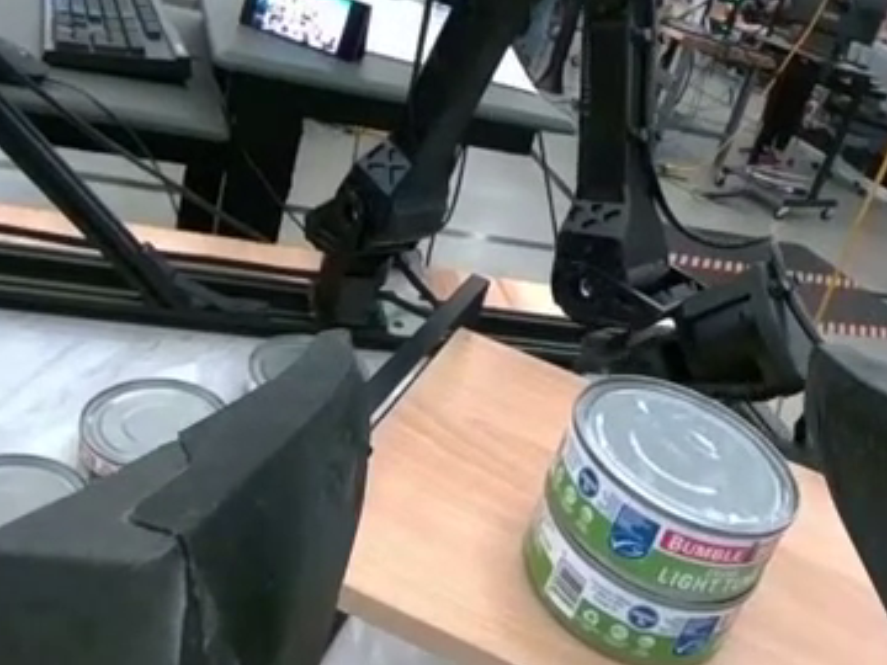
Prompt: How far is it from the green label seen at x=691, y=565 over to the green-labelled tin seen at x=668, y=488? [centimetres]
Response: Approx. 2 cm.

Prompt: Could a parallel gripper set to 10 cm close around the green-labelled tin seen at x=668, y=488? Reply YES or NO.
Response: YES.

